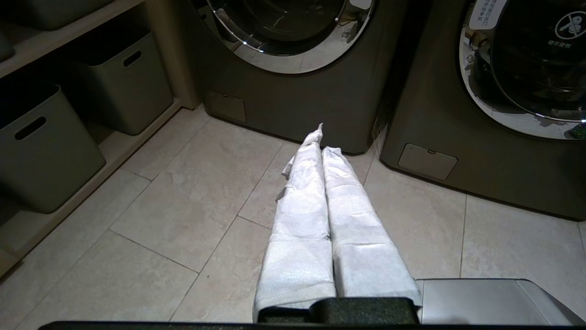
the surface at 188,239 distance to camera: 92.0 cm
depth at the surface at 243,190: 103.4 cm
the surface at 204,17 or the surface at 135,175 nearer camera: The surface at 204,17
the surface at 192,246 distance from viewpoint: 90.7 cm
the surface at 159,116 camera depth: 120.1 cm
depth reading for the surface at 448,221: 96.5 cm
